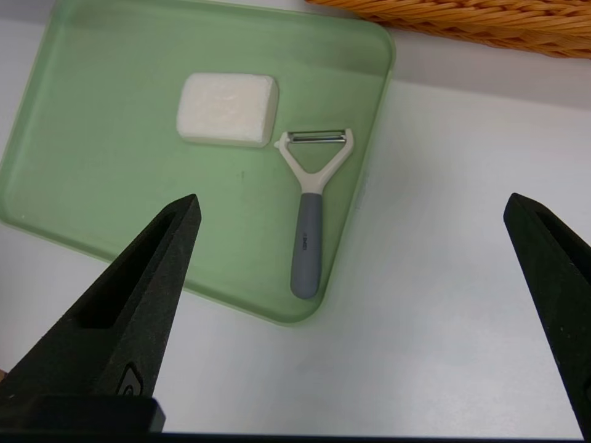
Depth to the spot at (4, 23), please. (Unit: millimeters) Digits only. 487
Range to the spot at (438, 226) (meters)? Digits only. 0.312
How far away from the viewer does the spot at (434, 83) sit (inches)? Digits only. 12.9
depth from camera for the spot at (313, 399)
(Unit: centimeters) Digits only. 32.2
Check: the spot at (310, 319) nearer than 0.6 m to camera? Yes
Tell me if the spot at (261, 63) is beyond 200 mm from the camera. Yes
